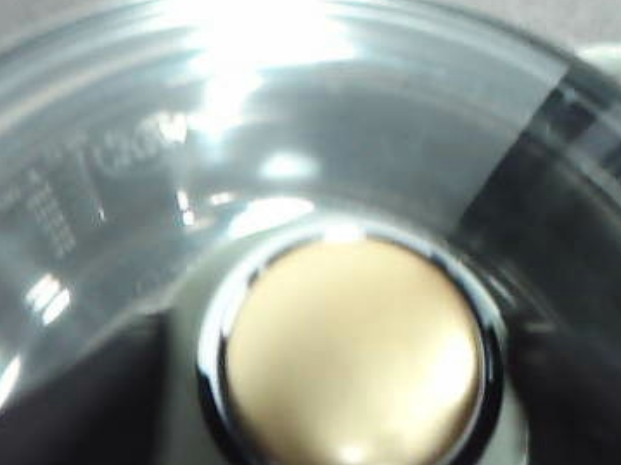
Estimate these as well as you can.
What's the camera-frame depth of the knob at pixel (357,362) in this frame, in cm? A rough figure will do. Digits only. 12
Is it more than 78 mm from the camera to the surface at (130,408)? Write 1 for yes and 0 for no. 1
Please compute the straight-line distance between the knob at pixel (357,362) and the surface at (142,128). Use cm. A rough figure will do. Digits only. 12
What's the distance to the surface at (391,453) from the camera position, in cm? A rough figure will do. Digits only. 11
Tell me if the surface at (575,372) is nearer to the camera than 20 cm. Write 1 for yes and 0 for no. 1
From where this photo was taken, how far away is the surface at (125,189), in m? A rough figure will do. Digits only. 0.22
